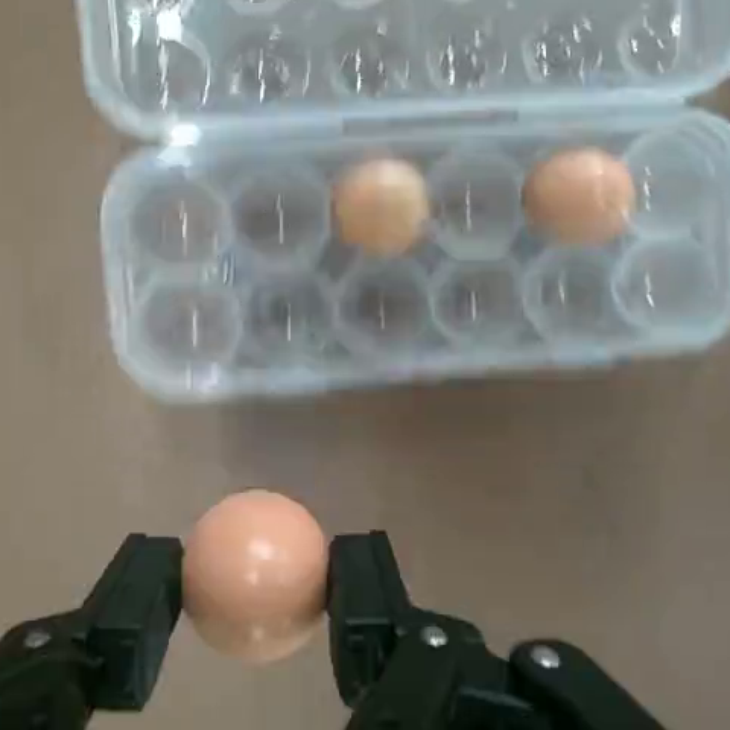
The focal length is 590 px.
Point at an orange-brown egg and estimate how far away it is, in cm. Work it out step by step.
Position in the image: (379, 193)
Edge pixels: (381, 158), (381, 254)
Apparent size = 254 - 158 = 96 px
Physical size: about 4.3 cm
Distance = focal length * physical size / apparent size = 590 * 4.3 / 96 = 26.4 cm
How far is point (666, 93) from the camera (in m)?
0.271
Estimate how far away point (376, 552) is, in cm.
12.7
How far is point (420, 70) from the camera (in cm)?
27.6
